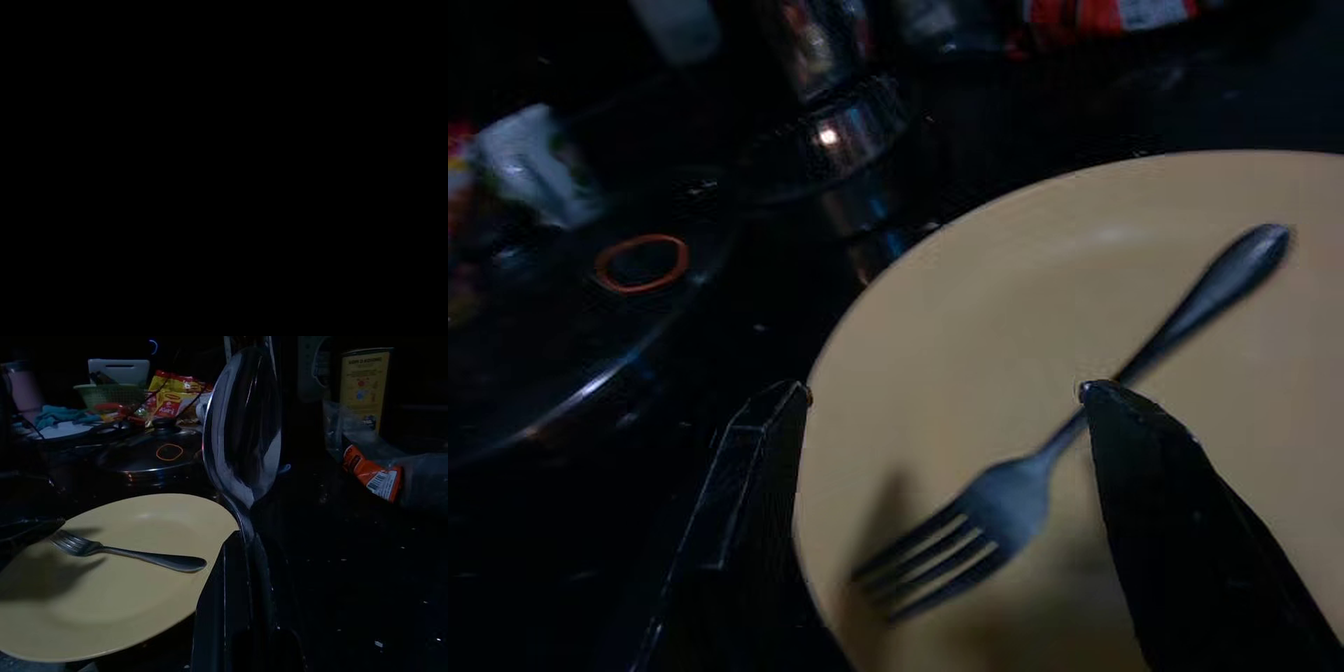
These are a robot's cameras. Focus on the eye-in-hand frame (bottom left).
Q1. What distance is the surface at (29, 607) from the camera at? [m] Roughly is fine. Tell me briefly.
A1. The z-distance from the camera to the surface at (29, 607) is 0.21 m.

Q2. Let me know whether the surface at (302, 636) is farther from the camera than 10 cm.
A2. no

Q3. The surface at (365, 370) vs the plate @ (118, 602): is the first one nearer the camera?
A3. no

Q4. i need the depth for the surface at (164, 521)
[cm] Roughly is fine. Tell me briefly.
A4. The camera sees the surface at (164, 521) at a depth of 31 cm.

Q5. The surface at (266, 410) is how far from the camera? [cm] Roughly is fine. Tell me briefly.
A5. Seen from the camera, the surface at (266, 410) lies at a depth of 12 cm.

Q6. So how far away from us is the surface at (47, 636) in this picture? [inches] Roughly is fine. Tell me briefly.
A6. The surface at (47, 636) appears at a camera distance of 7 in.

